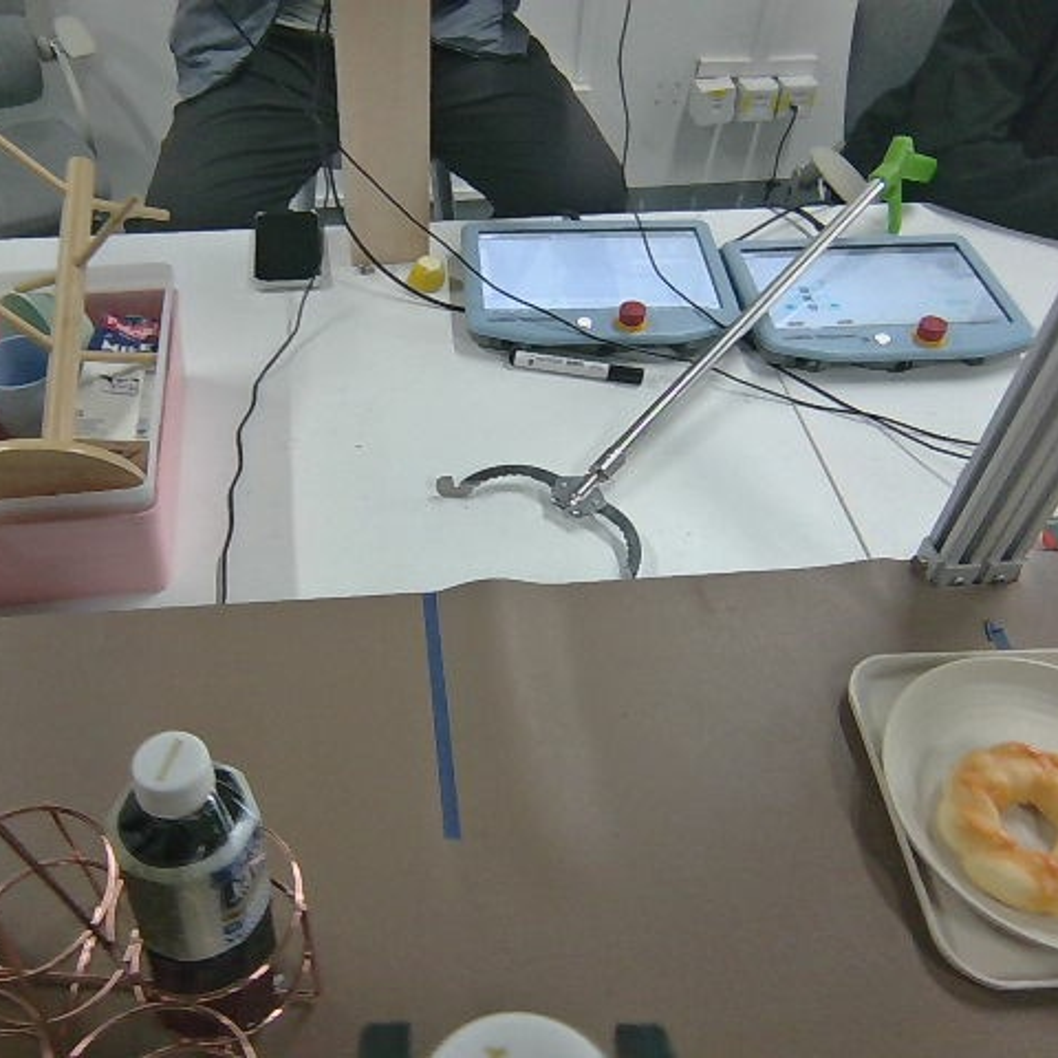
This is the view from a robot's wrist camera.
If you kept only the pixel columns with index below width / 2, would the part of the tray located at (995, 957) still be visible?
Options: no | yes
no
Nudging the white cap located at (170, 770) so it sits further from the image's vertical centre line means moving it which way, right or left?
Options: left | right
left
